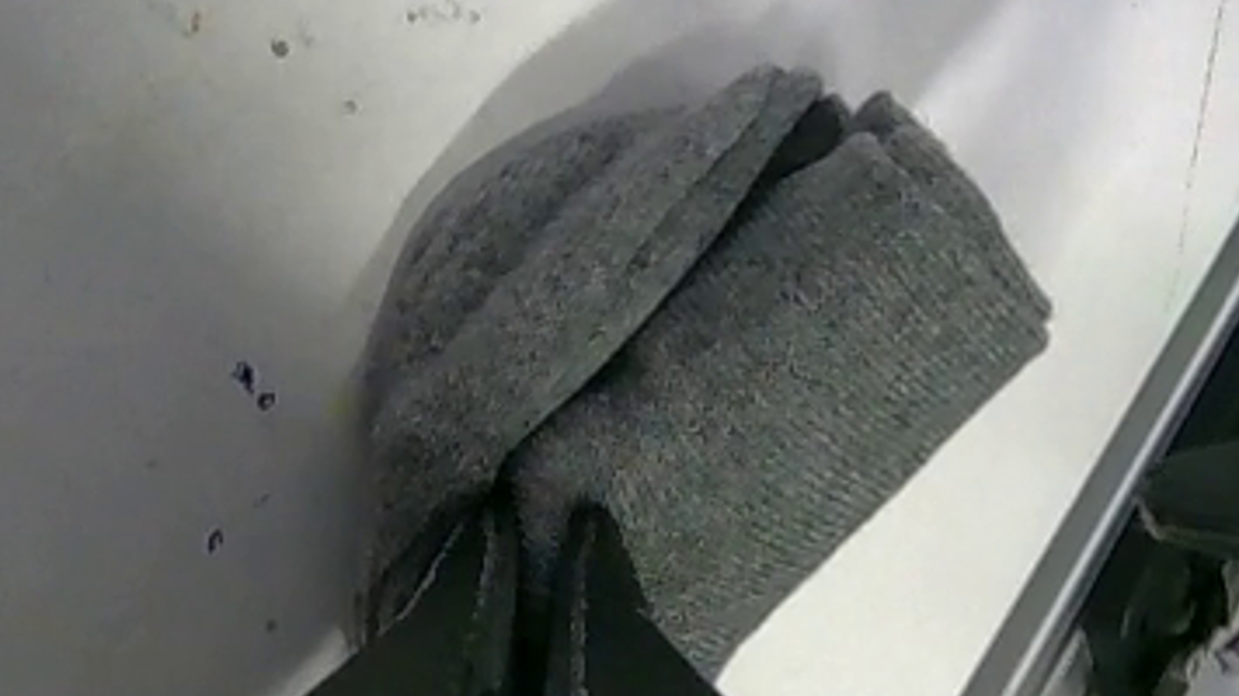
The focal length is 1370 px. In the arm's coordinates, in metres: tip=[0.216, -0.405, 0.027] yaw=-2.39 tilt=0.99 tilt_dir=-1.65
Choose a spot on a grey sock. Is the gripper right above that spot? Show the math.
Grey sock: pixel (718, 339)
Where the gripper would land: (450, 497)
Error right in the image ~ 0.012 m
Error up in the image ~ 0.023 m
Image right, in the arm's axes = (cos(yaw), sin(yaw)) = (cos(-2.39), sin(-2.39)) = (-0.731, -0.683)
Image up, in the arm's axes = (-sin(yaw), cos(yaw)) = (0.683, -0.731)
Move = error right * image right + error up * image up = 0.012 * (-0.731, -0.683) + 0.023 * (0.683, -0.731) = (0.007, -0.025) m
Target = tip + move = (0.216, -0.405) + (0.007, -0.025) = (0.223, -0.430) m
Length of the move = sqrt(0.007**2 + (-0.025)**2) = 0.026 m
Lined up (within 0.02 m)? 0.026 >= 0.02, so no
